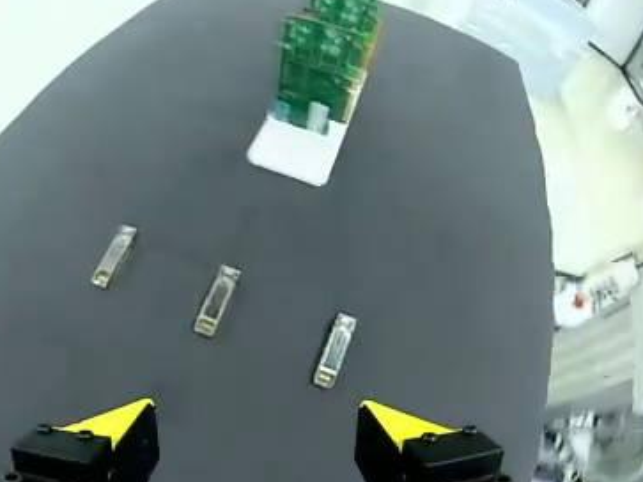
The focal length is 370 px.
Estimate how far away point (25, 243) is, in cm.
30.0
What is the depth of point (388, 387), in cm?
27.2
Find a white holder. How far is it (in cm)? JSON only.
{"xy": [298, 155], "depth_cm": 36.5}
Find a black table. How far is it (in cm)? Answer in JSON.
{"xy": [54, 371], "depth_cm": 25.4}
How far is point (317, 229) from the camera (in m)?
0.332
